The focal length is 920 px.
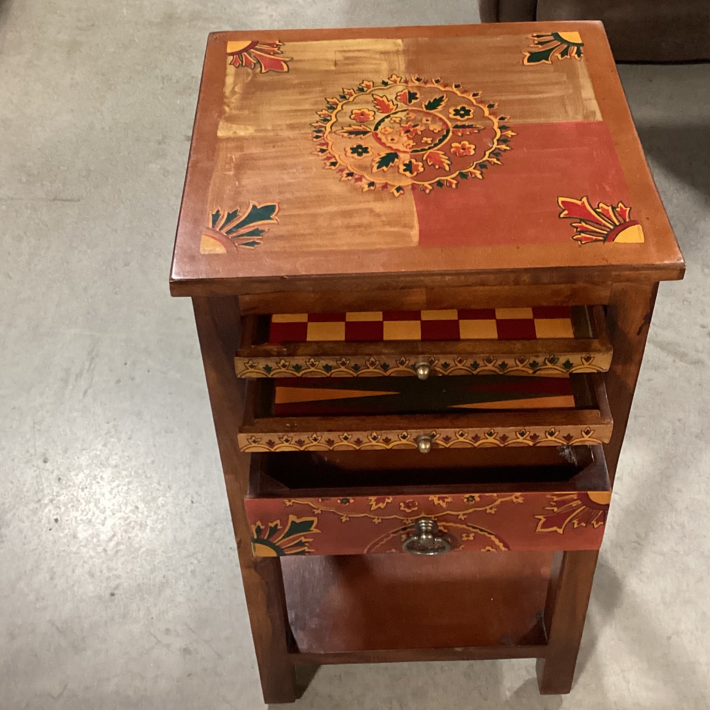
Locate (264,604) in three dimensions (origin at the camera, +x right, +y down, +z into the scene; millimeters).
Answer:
(-92, 256, 962)

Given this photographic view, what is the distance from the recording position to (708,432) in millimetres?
1326

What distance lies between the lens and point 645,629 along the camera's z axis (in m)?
1.15

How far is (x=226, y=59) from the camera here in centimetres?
92

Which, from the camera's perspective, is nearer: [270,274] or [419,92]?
[270,274]

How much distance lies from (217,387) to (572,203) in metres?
0.35

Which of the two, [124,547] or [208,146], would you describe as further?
[124,547]

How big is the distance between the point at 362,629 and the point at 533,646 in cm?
19

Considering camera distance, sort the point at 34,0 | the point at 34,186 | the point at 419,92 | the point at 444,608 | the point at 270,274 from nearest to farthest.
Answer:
the point at 270,274 → the point at 419,92 → the point at 444,608 → the point at 34,186 → the point at 34,0

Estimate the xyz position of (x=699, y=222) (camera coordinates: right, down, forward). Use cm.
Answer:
(60, -23, 159)

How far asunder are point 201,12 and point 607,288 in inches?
64.1

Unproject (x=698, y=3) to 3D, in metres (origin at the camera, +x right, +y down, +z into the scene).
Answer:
(0.64, -0.65, 1.67)

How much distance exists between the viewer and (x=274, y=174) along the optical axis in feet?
2.63

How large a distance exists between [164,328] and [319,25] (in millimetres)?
887

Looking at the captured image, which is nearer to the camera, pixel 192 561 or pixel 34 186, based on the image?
pixel 192 561

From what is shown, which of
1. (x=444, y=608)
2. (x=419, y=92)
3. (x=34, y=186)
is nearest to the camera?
(x=419, y=92)

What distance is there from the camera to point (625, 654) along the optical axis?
44.5 inches

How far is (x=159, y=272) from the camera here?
5.17ft

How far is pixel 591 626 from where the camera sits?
1154mm

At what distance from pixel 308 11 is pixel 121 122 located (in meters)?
0.53

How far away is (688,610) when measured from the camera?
1161 millimetres

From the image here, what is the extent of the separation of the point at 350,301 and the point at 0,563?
73 centimetres

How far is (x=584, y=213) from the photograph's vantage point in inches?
29.7
